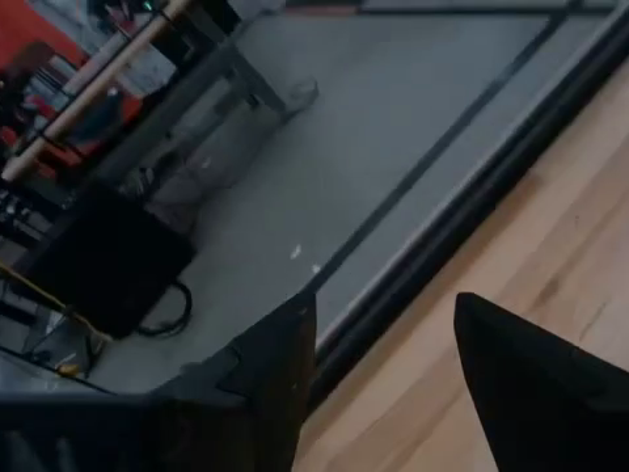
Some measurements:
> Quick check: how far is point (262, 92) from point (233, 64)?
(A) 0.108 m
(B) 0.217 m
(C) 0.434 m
(B)
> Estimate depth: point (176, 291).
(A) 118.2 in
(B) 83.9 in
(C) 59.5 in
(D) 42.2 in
(B)
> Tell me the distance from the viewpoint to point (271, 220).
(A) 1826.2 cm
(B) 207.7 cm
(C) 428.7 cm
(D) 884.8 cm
(B)
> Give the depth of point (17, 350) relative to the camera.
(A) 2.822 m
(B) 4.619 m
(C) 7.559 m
(A)
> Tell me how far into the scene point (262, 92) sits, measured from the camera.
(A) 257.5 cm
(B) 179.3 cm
(A)
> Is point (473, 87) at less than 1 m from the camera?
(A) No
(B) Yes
(A)
